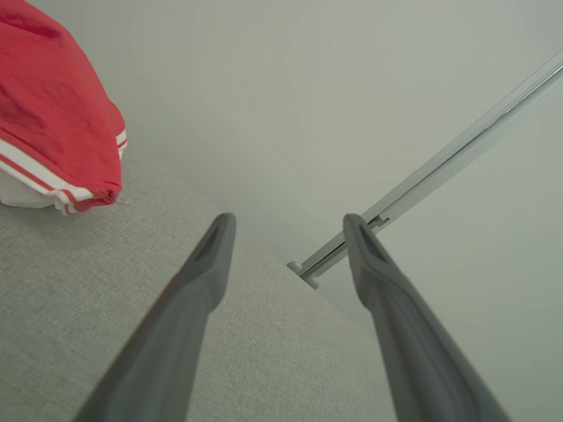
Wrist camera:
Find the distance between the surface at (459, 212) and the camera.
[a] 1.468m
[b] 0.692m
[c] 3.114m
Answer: b
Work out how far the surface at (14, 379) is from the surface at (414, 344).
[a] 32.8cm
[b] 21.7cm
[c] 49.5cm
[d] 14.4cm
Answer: b
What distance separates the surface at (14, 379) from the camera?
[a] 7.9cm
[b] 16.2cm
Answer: b
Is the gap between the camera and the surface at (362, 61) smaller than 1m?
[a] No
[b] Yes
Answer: b
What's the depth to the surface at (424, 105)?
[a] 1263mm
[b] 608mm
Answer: b
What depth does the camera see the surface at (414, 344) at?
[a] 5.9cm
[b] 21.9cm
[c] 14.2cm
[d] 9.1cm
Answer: a
